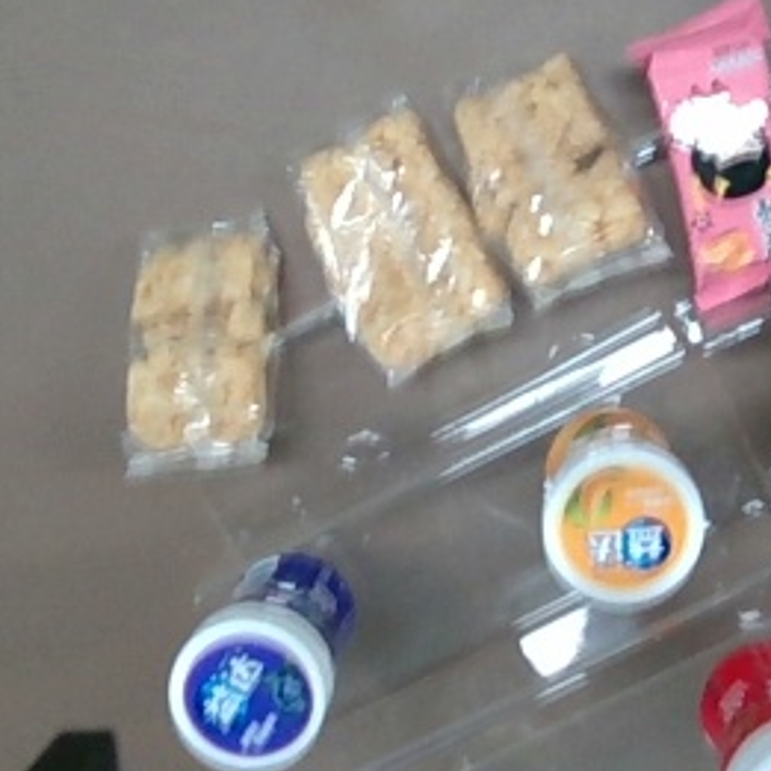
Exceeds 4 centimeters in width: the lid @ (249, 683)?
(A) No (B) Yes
B
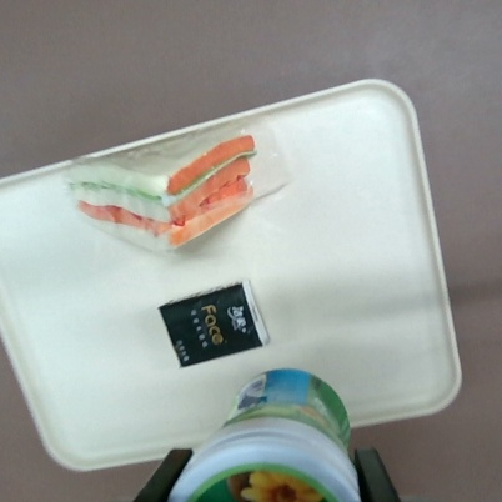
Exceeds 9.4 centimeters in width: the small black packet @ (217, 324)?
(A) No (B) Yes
A
